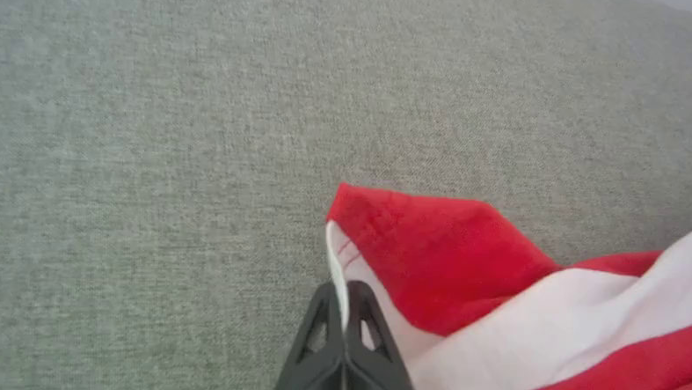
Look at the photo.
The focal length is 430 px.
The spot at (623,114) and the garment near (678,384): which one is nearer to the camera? The garment near (678,384).
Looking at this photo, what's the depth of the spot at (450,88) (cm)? Roughly 19.9 cm.
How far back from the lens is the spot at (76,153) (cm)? Roughly 13.4 cm.
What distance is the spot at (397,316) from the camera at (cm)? Roughly 12.1 cm.
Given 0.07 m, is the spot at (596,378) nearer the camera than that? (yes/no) No.
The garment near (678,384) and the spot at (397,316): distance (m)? Roughly 0.089 m.
